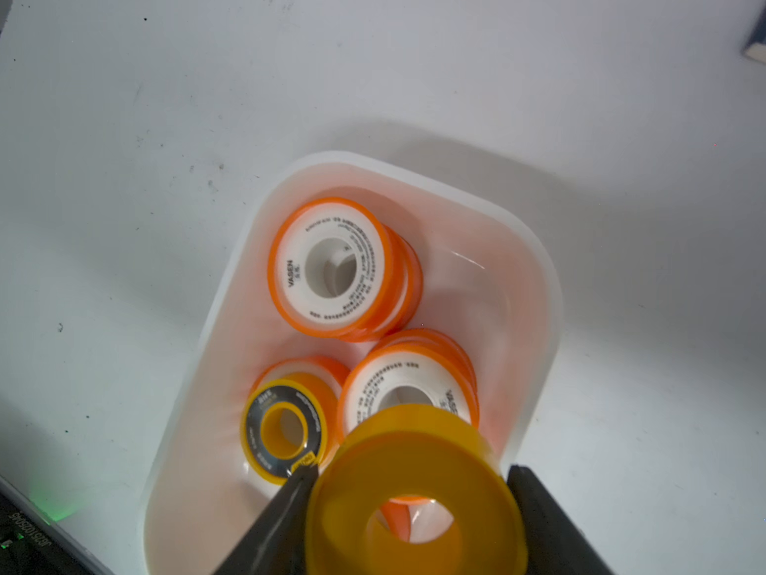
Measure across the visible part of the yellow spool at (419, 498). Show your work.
Real size ≈ 4.4 cm
Edges: (311, 498), (513, 498)
Size in pixels = 513 − 311 = 202 px
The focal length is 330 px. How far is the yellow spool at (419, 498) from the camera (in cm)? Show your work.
Depth = focal length × real size ÷ size in pixels = 330 × 4.4 ÷ 202 = 7.2 cm
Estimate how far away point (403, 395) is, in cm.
16.8
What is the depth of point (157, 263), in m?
0.259
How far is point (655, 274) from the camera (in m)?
0.190
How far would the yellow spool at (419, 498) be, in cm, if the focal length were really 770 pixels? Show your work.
Depth = focal length × real size ÷ size in pixels = 770 × 4.4 ÷ 202 = 16.8 cm
